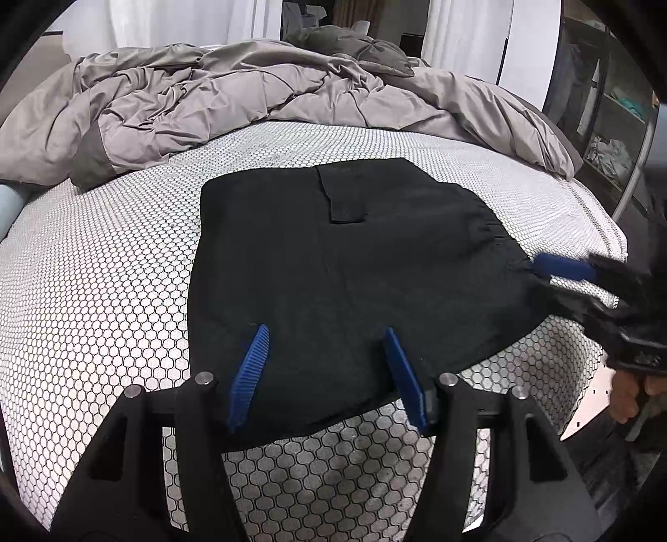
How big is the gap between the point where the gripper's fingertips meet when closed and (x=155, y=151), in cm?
52.5

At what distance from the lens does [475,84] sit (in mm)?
563

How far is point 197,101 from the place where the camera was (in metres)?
0.469

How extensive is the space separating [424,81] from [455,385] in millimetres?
853

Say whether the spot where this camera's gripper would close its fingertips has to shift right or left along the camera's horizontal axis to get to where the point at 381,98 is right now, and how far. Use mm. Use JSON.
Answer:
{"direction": "right", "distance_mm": 153}

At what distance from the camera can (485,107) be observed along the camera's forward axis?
567mm

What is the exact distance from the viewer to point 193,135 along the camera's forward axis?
1.478ft

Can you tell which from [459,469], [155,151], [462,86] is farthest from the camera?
[462,86]

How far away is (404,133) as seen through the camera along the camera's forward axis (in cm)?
60.6

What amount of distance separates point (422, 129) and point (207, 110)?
0.573 meters

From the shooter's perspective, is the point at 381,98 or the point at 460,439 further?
the point at 381,98

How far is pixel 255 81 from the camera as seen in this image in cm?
52.8

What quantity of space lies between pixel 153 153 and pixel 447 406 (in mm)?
590

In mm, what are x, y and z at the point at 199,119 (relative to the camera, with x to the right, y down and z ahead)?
(-292, -333, 459)

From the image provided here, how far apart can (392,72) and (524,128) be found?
465mm

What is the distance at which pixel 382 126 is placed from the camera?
1.979 ft

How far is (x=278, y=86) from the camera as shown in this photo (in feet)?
1.817

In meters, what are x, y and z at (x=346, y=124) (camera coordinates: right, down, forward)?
(0.046, -0.375, 0.602)

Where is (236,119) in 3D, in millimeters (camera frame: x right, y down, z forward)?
(-219, -350, 509)

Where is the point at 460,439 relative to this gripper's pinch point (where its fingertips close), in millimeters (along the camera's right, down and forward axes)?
(35, 10, -82)

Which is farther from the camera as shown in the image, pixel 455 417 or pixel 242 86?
pixel 242 86

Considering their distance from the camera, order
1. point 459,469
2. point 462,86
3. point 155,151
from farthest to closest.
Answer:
point 462,86 → point 155,151 → point 459,469

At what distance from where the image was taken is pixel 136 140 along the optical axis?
0.367 meters

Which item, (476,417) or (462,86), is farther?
(462,86)

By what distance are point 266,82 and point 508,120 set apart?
2.394 feet

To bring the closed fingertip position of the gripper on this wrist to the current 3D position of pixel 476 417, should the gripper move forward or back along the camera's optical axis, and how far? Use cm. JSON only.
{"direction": "back", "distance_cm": 7.4}

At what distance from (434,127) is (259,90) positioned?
19.79 inches
